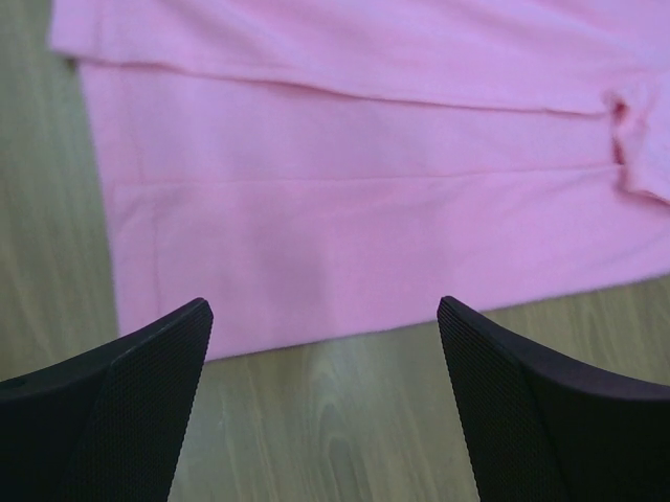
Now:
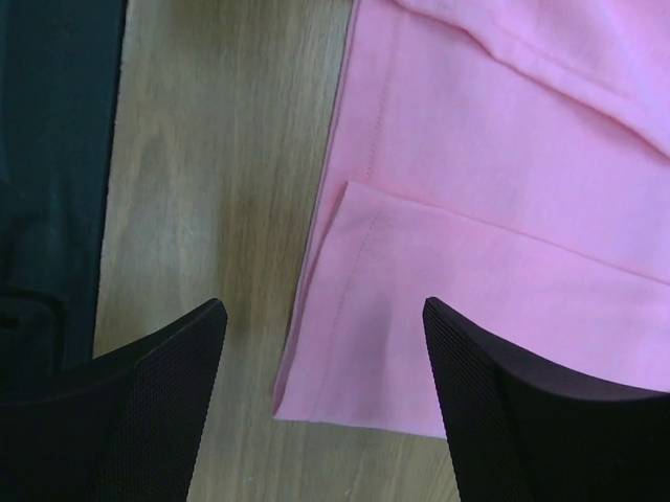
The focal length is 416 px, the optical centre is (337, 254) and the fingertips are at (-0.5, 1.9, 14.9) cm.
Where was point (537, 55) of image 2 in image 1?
[222, 63]
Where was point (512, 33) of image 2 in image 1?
[197, 56]
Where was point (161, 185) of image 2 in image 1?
out of view
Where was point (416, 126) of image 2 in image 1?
[155, 134]
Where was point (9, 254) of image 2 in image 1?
out of view
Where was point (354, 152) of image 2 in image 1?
[116, 165]
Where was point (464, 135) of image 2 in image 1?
[193, 129]
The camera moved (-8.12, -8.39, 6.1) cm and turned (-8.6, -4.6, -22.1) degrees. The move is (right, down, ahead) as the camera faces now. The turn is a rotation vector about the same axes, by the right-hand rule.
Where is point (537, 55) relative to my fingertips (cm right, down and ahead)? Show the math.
Match in image 1: (222, 63)
Lens distortion: small
Without the rotation = (222, 63) rotated by (8.6, 4.6, 22.1) degrees = (346, -41)
Parallax in x = 346 - 537 = -191 px
Pixels from centre = 346 - 337 = 9 px
Depth = (focal length * move right - pixels from centre * move ahead) / parallax = (416 * (-8.12) - 9 * 6.1) / (-191) = (-3377.92 - 54.9) / (-191) = -3432.82 / (-191) = 18.0 cm
Right of the camera: about 8.8 cm
Down from the camera: about -8.7 cm
From the fingertips = (right, down, depth) - fingertips = (8.8, -8.7, 18.0) - (-0.5, 1.9, 14.9) = (9.3, -10.6, 3.1) cm
Between the fingers? no
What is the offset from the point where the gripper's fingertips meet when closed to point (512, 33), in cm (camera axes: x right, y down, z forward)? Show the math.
Match in image 1: (197, 56)
Lens distortion: small
Without the rotation = (197, 56) rotated by (8.6, 4.6, 22.1) degrees = (324, -58)
Parallax in x = 324 - 512 = -188 px
Pixels from centre = 324 - 337 = -13 px
Depth = (focal length * move right - pixels from centre * move ahead) / parallax = (416 * (-8.12) - (-13) * 6.1) / (-188) = (-3377.92 - (-79.3)) / (-188) = -3298.62 / (-188) = 17.5 cm
Right of the camera: about 7.5 cm
Down from the camera: about -9.4 cm
From the fingertips = (right, down, depth) - fingertips = (7.5, -9.4, 17.5) - (-0.5, 1.9, 14.9) = (8.0, -11.3, 2.6) cm
Between the fingers? no
